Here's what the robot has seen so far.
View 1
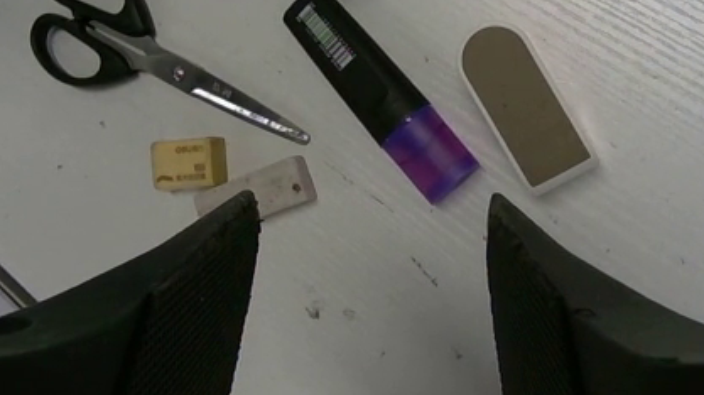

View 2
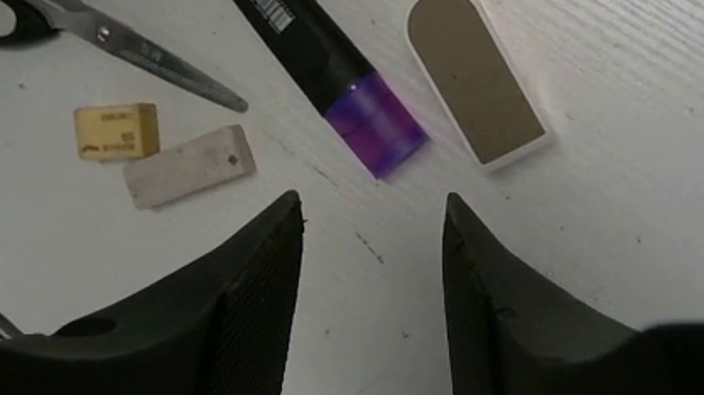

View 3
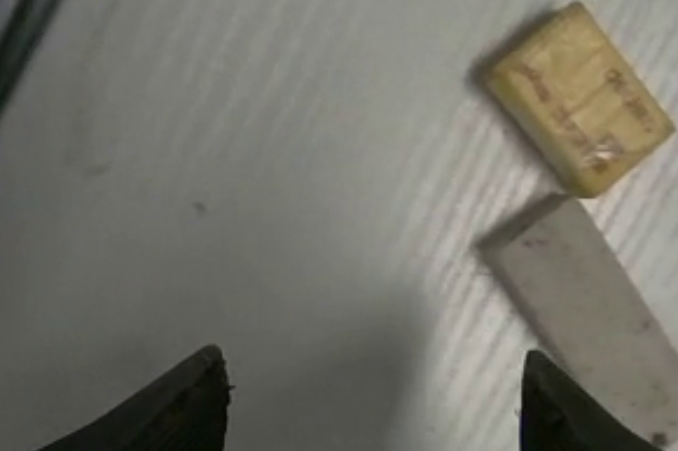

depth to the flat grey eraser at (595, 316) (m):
0.181
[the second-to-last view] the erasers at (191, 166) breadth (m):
0.022
